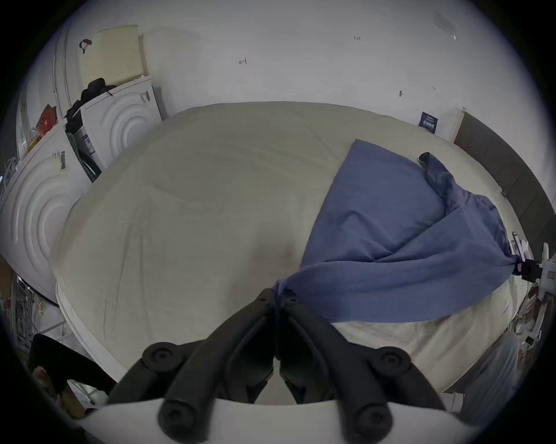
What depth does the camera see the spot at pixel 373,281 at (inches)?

5.9 in

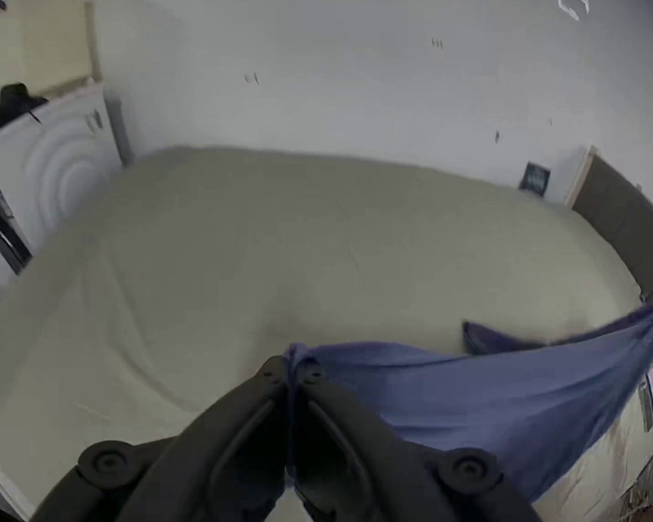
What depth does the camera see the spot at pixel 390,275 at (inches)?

18.3 in

